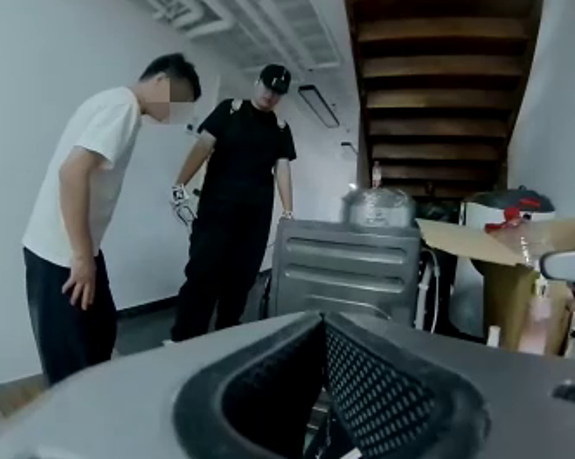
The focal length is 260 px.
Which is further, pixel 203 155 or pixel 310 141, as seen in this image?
pixel 310 141

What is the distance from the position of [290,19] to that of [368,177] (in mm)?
1712

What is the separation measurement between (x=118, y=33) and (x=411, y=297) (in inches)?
85.55

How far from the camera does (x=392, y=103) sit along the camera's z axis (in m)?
1.80

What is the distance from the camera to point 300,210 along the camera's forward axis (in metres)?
3.97

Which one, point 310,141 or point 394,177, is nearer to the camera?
point 394,177

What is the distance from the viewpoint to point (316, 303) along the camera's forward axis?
0.90 metres

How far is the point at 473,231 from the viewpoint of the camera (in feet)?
2.58

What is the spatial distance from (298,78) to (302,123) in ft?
4.28

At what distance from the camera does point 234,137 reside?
4.358 ft

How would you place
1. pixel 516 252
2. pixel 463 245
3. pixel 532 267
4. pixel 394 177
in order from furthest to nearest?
1. pixel 394 177
2. pixel 516 252
3. pixel 463 245
4. pixel 532 267

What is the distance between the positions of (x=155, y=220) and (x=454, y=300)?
7.059 feet

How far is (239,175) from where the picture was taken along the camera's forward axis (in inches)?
54.71

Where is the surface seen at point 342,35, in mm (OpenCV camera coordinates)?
(420, -1574, 1736)

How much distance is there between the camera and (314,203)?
4.38 m

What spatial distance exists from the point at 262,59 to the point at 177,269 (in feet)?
7.38

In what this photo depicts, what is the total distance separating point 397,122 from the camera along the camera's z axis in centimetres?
200.3

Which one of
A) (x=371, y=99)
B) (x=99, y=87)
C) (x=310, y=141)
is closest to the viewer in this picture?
(x=99, y=87)

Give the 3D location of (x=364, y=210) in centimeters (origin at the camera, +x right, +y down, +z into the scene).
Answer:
(50.9, -12.0, 168.1)

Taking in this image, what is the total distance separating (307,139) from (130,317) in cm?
338.2

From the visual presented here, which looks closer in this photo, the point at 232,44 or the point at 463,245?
the point at 463,245

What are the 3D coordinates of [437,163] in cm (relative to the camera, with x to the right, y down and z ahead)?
(150.2, -63.2, 230.6)

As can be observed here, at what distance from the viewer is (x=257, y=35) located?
1.91 m
